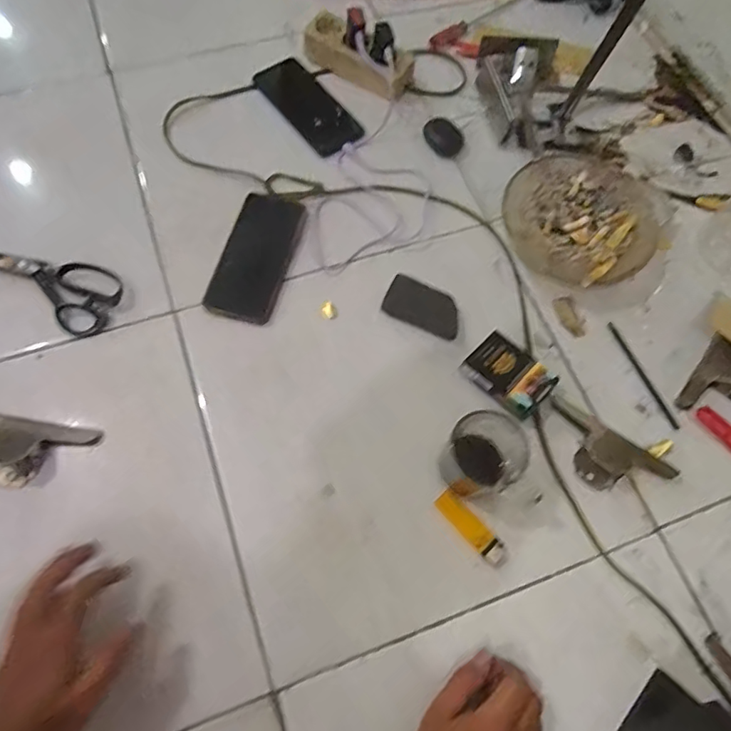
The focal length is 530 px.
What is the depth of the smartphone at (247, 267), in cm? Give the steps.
Edge pixels: (279, 195), (232, 319)
Actual span across the line of sight ≈ 16.0 cm
Span in the image = √((279 - 232)² + (319 - 195)²) = 133 px
Distance = focal length × actual span / span in the image = 530 × 16.0 / 133 = 63.8 cm
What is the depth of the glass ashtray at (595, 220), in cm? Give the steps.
Edge pixels: (503, 218), (669, 218)
Actual span across the line of sight ≈ 20.6 cm
Span in the image = 669 - 503 = 166 px
Distance = focal length × actual span / span in the image = 530 × 20.6 / 166 = 65.8 cm
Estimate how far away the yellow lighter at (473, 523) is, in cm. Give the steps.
Edge pixels: (439, 495), (502, 561)
Actual span across the line of sight ≈ 9.0 cm
Span in the image = √((502 - 439)² + (561 - 495)²) = 91 px
Distance = focal length × actual span / span in the image = 530 × 9.0 / 91 = 52.4 cm
